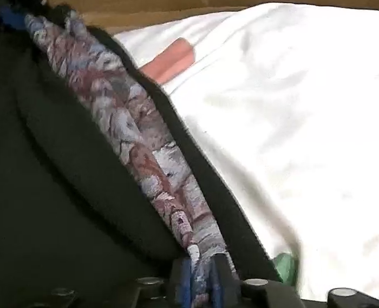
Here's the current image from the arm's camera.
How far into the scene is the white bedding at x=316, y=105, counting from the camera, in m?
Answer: 0.240 metres.
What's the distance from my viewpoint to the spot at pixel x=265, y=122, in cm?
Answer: 24.5 centimetres.
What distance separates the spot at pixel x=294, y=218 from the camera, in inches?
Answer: 7.5 inches.
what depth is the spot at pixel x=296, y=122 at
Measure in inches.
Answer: 9.4 inches.
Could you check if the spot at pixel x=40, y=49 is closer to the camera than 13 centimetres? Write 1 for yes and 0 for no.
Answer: 0
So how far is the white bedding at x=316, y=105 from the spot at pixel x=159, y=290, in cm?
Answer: 17.8 centimetres.
